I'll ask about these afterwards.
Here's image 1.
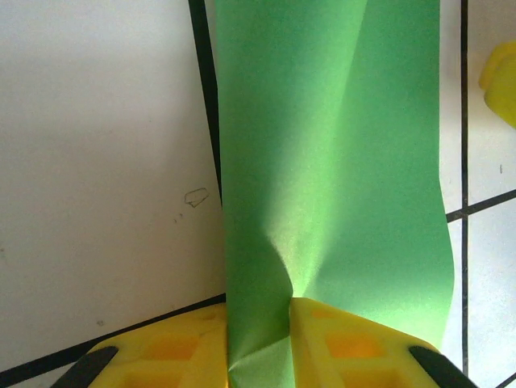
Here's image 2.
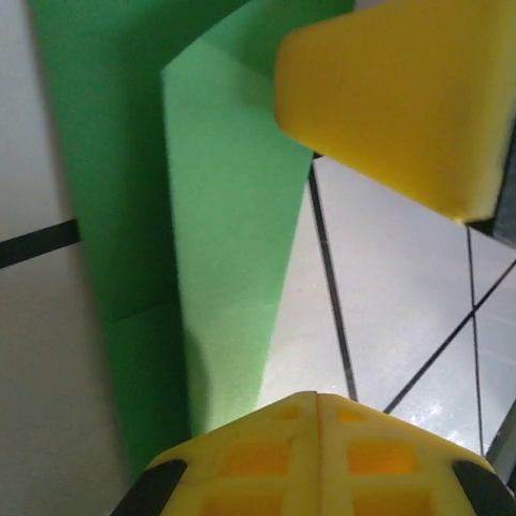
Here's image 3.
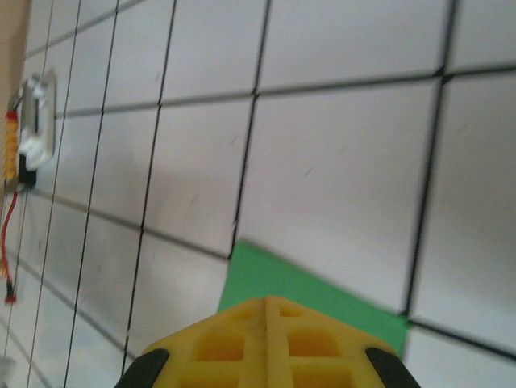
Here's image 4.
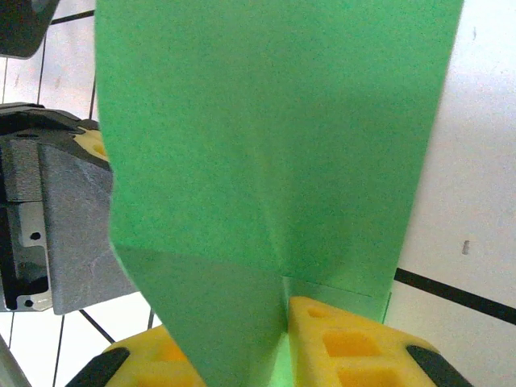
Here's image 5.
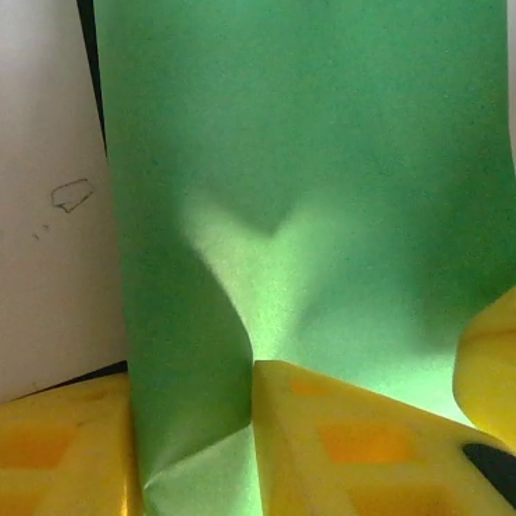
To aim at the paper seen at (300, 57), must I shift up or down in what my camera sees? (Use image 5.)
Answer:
up
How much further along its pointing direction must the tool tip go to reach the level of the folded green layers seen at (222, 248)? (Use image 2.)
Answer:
0.016 m
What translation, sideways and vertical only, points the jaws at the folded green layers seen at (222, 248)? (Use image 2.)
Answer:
0.020 m left / 0.033 m up
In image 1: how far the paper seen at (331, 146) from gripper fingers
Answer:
0.053 m
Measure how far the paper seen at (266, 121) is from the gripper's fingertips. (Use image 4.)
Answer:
0.059 m
